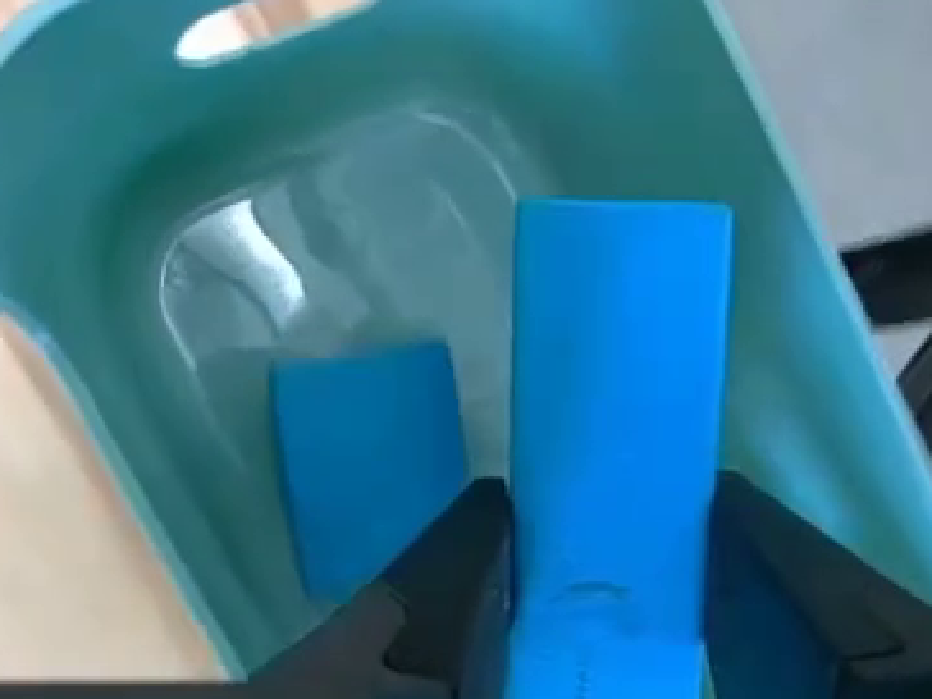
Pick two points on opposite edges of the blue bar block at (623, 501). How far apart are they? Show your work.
Real span ≈ 2.2 cm
Edges: (514, 499), (706, 504)
Apparent span = √((706 − 514)² + (504 − 499)²) = 192 px
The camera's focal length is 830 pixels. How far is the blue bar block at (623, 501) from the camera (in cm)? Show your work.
Distance = focal length × real span / apparent span = 830 × 2.2 / 192 = 9.5 cm
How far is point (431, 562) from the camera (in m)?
0.08
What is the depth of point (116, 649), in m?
0.15
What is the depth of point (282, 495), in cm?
14.8
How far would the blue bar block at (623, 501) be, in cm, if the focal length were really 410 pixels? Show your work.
Distance = focal length × real span / apparent span = 410 × 2.2 / 192 = 4.7 cm
